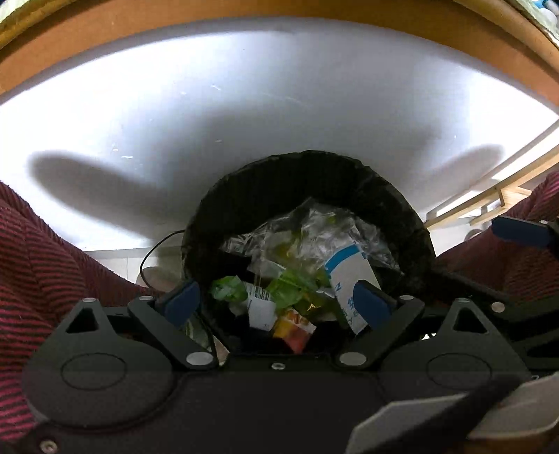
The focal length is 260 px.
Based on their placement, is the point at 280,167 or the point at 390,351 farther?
the point at 280,167

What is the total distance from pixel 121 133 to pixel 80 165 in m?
0.095

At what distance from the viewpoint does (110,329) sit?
6.4cm

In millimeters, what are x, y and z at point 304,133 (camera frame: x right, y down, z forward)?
(29, -95, 277)

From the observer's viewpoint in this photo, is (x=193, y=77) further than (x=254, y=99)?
No

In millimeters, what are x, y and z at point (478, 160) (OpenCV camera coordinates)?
(354, -105, 352)

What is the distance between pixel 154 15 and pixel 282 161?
22.5 cm

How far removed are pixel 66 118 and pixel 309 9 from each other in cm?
24.0

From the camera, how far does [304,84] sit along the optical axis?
20.8 cm

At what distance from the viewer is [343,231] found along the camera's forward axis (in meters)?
0.319

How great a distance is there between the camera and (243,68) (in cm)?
18.4

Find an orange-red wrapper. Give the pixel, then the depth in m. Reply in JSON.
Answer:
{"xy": [293, 330], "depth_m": 0.305}

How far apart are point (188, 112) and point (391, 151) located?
0.258 metres

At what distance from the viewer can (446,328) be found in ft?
0.201

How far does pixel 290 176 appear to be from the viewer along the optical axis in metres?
0.329

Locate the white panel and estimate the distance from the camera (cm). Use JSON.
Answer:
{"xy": [244, 115], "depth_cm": 23.9}

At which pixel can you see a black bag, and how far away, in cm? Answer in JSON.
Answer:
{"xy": [265, 182], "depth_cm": 32.2}

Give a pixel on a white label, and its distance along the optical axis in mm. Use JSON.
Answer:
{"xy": [260, 308], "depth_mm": 295}

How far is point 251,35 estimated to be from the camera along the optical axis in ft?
0.505

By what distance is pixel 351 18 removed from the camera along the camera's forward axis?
0.122m

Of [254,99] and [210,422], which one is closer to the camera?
[210,422]

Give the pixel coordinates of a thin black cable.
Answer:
(153, 248)
